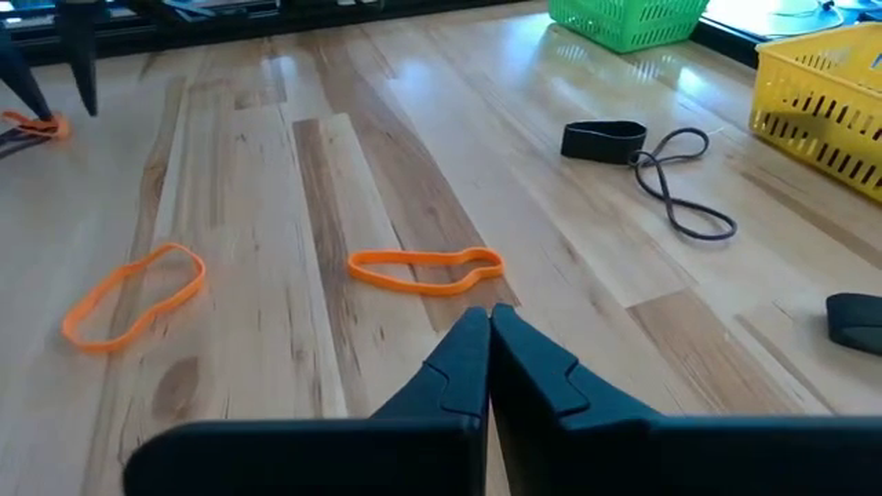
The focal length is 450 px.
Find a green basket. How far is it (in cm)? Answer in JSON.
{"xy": [629, 25], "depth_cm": 40.9}
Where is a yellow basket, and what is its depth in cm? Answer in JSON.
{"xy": [816, 115], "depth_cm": 27.1}
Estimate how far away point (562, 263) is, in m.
0.23
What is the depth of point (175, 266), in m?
0.24
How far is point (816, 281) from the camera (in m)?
0.22
